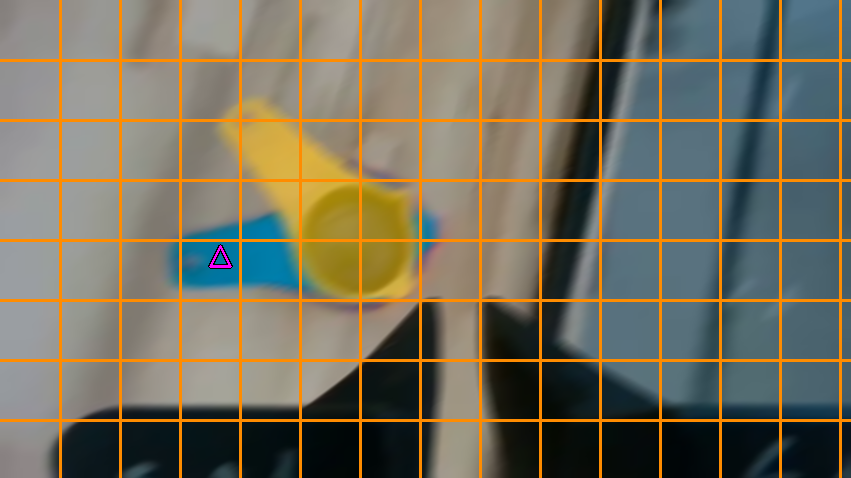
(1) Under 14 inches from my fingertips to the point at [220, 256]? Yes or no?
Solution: yes
